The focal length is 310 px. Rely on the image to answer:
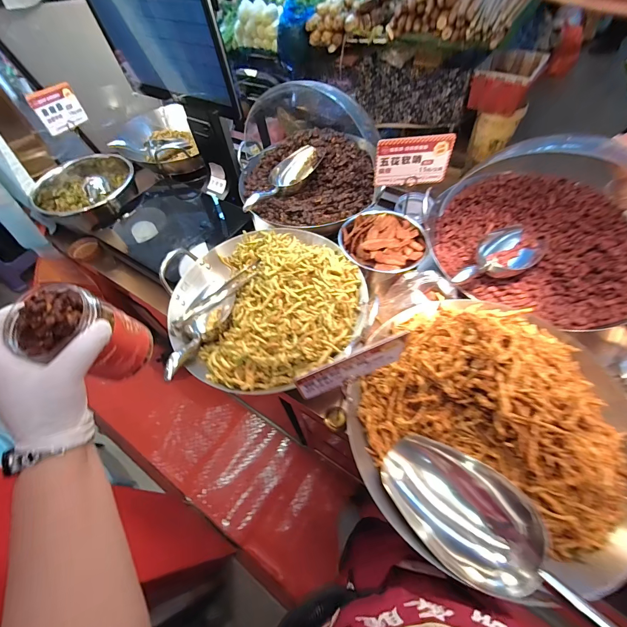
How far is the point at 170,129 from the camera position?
0.985 metres

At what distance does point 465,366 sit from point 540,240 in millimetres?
367

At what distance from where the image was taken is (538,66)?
4.583 feet

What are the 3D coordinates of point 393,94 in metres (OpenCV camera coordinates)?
(0.439, -1.204, 1.694)

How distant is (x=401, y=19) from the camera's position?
1385 mm

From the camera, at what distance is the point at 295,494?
3.885 feet

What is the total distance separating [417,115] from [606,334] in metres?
1.578

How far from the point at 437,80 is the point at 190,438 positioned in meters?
2.083

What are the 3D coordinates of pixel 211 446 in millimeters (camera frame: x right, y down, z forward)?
(-454, 590, 1366)

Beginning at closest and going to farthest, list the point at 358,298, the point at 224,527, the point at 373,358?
the point at 373,358 → the point at 358,298 → the point at 224,527

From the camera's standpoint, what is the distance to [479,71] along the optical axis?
143.7cm

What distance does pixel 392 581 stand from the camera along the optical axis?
0.404 metres

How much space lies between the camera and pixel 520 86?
1.410m

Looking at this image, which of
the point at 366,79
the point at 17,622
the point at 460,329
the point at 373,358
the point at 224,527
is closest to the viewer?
the point at 17,622

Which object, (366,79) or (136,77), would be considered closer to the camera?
(136,77)

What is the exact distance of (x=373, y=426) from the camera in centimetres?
46.5

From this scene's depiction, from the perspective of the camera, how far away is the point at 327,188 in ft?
2.459

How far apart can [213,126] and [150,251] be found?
0.960 metres

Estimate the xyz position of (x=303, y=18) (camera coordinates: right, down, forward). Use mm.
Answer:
(-49, -1451, 1514)

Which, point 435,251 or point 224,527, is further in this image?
point 224,527

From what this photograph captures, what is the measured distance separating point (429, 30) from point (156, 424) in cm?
225.5

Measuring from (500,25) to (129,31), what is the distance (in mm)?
1311

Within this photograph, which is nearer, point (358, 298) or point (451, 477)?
point (451, 477)
